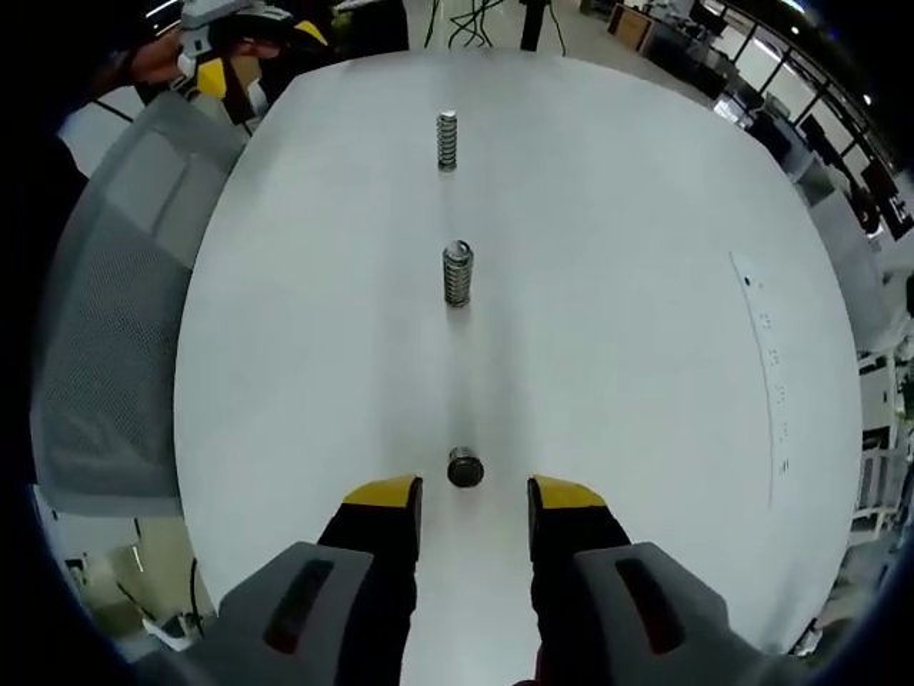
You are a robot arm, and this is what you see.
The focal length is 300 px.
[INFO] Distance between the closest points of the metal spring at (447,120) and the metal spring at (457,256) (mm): 118 millimeters
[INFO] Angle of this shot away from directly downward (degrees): 16°
